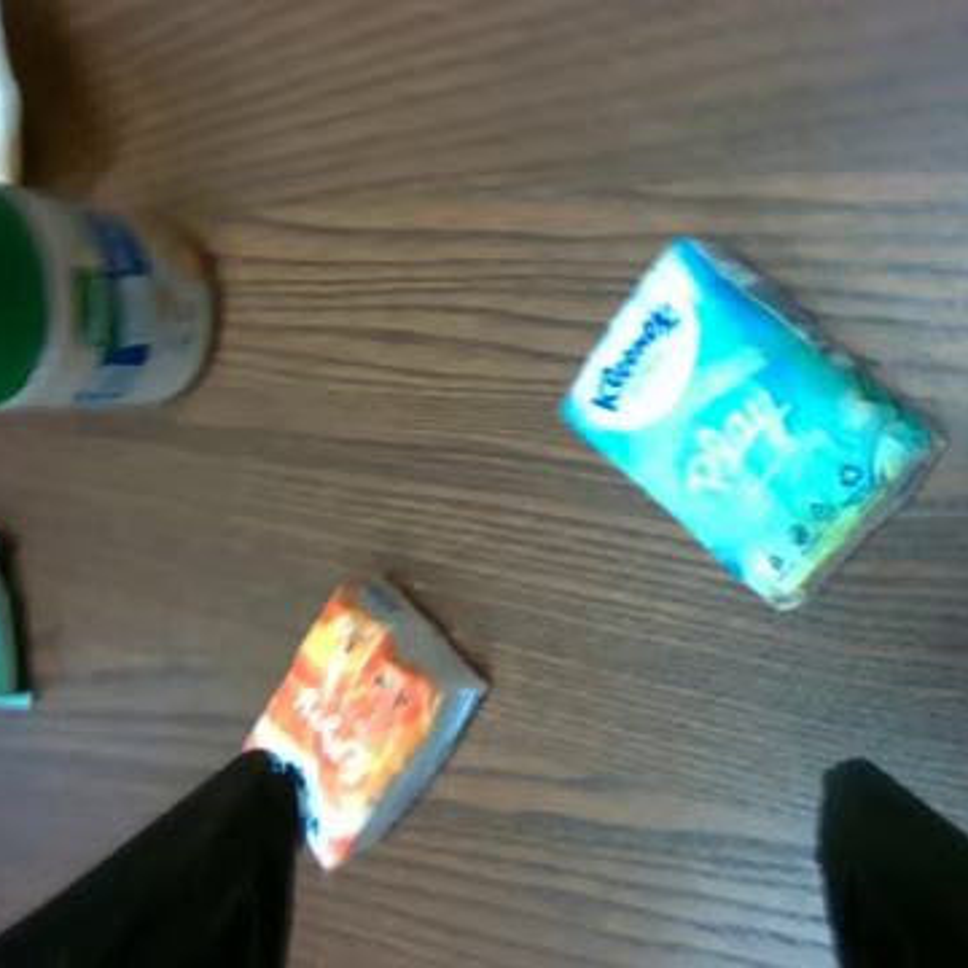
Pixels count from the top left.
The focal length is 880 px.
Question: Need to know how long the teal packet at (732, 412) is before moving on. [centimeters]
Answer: ~7 cm

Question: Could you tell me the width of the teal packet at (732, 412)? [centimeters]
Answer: ~5 cm

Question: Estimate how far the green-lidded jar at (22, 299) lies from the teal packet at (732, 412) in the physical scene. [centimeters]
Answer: ~19 cm

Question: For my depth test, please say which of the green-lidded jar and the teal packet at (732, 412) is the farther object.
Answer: the green-lidded jar

